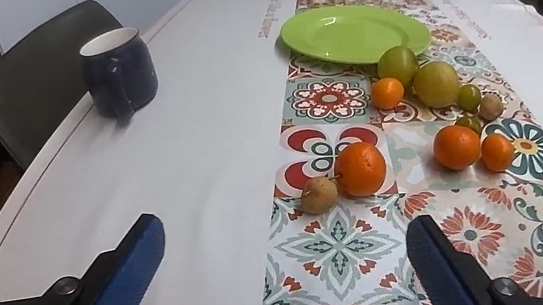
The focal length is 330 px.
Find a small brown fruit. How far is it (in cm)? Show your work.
Pixel: (319, 194)
Edge pixels: (301, 195), (338, 195)
Apparent size = 338 - 301 = 37 px
Physical size ≈ 2.7 cm
Distance = focal length · physical size / apparent size = 330 · 2.7 / 37 = 24.1 cm
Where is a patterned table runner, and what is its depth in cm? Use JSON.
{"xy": [343, 247], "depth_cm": 22.2}
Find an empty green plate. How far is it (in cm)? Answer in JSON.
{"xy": [354, 34], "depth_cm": 49.9}
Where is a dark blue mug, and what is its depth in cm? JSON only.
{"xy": [119, 72], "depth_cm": 33.6}
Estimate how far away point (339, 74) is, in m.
0.412
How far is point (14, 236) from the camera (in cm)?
23.6
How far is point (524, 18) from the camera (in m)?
0.577
